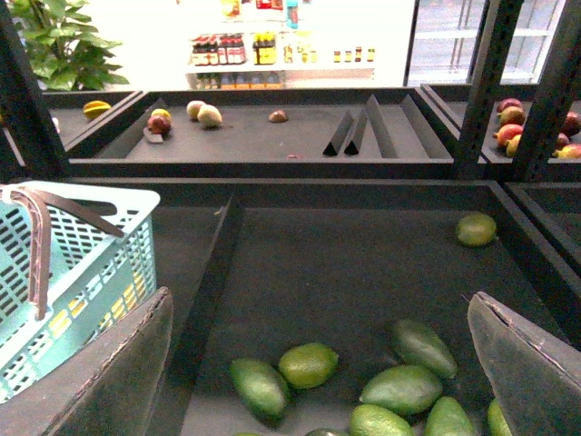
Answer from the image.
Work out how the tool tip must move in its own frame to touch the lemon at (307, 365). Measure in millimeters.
14 to the right; 345 down; 252 forward

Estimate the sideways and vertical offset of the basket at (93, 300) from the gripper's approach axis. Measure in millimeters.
254 to the left; 238 down

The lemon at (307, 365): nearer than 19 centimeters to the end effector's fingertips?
No

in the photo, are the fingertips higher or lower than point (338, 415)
Higher

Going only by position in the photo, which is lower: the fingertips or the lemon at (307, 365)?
The lemon at (307, 365)

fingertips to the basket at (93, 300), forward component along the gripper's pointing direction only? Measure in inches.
10.3

